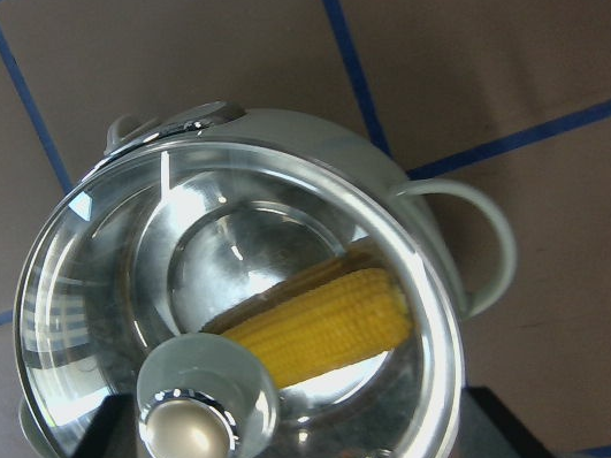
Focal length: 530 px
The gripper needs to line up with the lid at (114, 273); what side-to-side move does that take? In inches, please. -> Maybe 4.0 in to the left.
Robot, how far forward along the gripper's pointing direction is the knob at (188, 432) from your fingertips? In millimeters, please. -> Approx. 57 mm.
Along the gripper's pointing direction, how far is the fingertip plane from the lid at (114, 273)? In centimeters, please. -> 18.0 cm from the fingertips.
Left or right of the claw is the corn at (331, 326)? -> Pretty sure it's right.
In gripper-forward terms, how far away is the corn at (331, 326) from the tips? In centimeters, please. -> 14.3 cm or so.
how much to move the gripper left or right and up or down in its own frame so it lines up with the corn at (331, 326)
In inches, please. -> It's 1.3 in to the right and 1.0 in down.
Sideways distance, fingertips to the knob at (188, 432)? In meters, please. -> I'd say 0.039 m to the left.
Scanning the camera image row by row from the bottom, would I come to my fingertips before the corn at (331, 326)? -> Yes.
